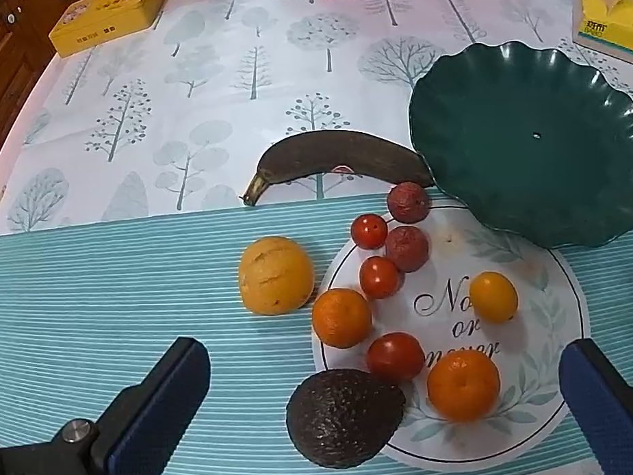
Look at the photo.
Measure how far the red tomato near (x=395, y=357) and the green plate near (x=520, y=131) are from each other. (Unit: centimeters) 23.8 cm
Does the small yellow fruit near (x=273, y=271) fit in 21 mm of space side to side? no
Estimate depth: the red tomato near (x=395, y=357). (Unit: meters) 0.255 m
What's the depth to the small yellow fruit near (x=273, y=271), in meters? 0.258 m
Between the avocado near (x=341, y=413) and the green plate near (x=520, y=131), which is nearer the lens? the avocado
